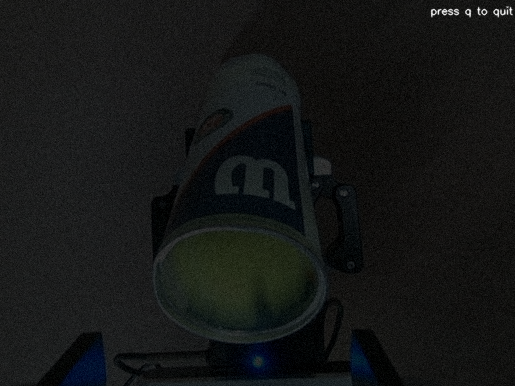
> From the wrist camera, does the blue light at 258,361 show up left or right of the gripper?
Right
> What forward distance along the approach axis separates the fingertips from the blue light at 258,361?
About 1.7 inches
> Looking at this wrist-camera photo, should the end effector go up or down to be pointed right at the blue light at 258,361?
Down
